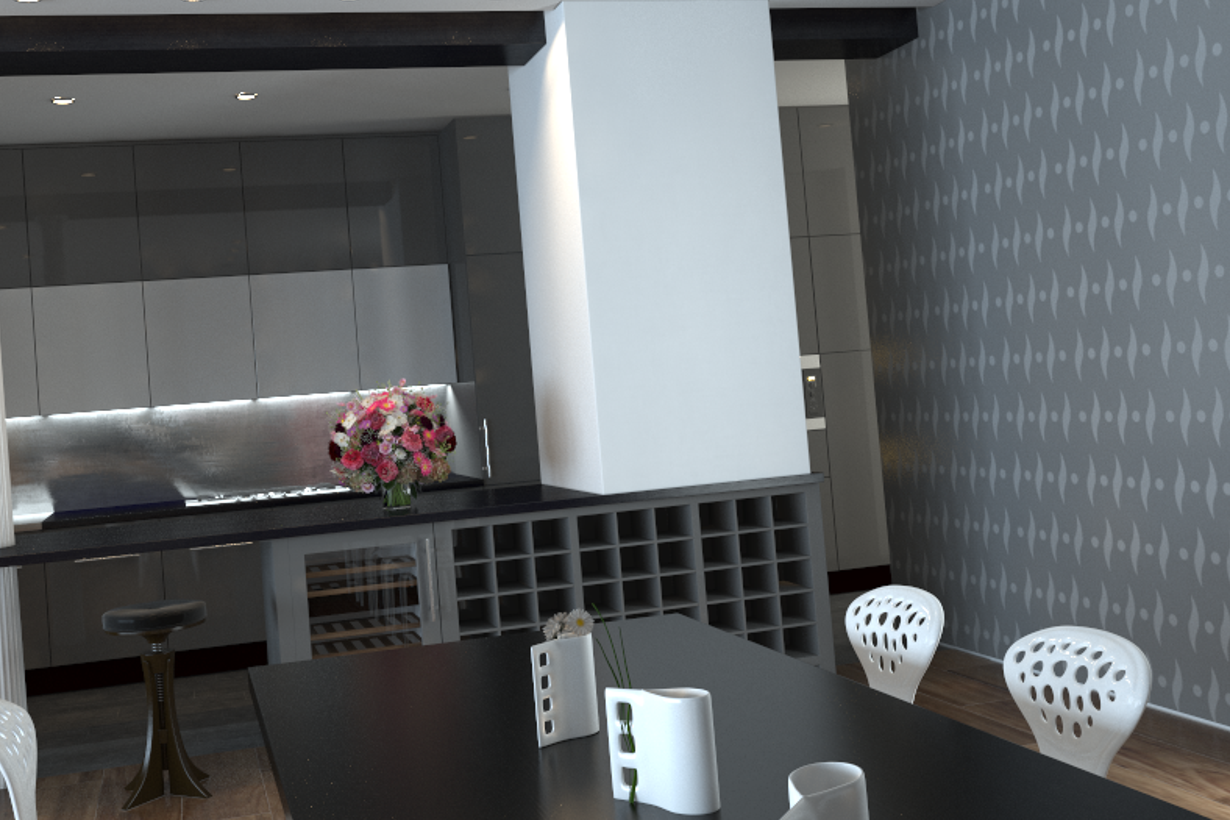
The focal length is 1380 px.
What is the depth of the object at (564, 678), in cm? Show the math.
Endpoints: (560, 613), (568, 739)
True span: about 24.1 cm
Apparent span = sqrt((568 - 560)^2 + (739 - 613)^2) = 126 px
Distance = focal length * true span / apparent span = 1380 * 24.1 / 126 = 264.0 cm
